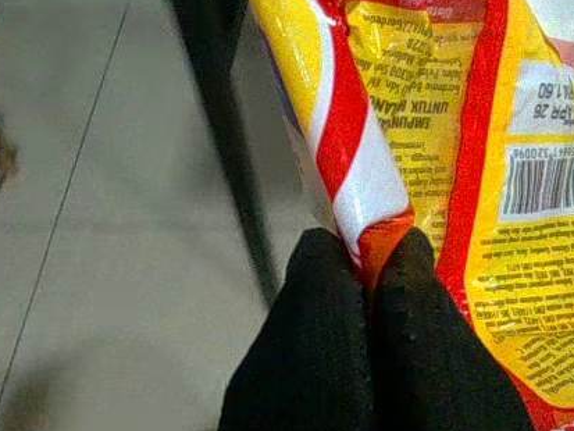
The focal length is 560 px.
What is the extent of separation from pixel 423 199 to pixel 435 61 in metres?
0.030

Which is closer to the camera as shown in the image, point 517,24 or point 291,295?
point 291,295

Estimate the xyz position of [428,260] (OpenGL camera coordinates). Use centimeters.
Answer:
(2.1, -0.7, -8.1)

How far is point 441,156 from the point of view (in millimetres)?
125

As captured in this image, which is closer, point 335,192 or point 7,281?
point 335,192

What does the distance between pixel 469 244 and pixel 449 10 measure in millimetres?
52

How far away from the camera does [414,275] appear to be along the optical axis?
0.248ft

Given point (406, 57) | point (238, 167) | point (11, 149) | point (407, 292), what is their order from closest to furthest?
point (407, 292), point (406, 57), point (238, 167), point (11, 149)

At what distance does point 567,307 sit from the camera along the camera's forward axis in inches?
5.08

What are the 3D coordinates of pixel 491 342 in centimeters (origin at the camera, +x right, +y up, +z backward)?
(4.5, -2.8, -12.3)

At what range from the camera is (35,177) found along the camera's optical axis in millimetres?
947

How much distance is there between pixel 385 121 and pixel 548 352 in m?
0.060

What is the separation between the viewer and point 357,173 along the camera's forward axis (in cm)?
8.7

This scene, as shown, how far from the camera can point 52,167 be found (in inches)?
37.48

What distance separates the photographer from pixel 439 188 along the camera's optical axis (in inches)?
4.94

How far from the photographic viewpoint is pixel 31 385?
78.0 centimetres

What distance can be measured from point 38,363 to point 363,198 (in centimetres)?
81.6

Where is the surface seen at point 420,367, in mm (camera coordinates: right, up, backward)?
(15, -17, -64)

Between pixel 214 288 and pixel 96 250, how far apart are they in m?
0.198

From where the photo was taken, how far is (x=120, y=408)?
750 mm

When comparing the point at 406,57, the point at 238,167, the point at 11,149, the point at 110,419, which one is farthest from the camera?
the point at 11,149

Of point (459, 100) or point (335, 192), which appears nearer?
point (335, 192)

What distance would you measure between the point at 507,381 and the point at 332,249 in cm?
3.0
